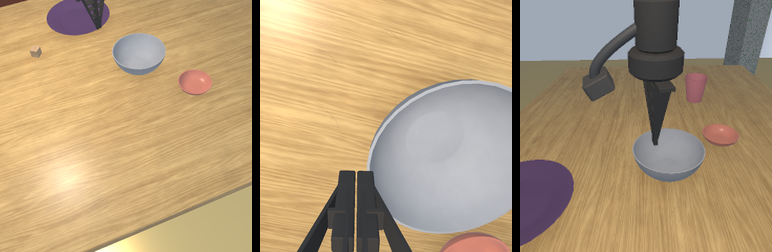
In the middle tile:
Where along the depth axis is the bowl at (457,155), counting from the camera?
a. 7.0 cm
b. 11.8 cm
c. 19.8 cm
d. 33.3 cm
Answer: d.
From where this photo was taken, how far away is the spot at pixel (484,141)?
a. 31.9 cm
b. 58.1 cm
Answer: a.
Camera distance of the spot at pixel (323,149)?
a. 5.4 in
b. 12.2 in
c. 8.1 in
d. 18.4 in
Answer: b.
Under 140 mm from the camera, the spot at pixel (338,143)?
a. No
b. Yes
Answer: a.
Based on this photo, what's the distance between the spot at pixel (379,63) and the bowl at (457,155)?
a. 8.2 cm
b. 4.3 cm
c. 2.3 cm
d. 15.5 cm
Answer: d.
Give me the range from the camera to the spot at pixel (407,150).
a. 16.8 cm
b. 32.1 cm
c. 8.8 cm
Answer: b.
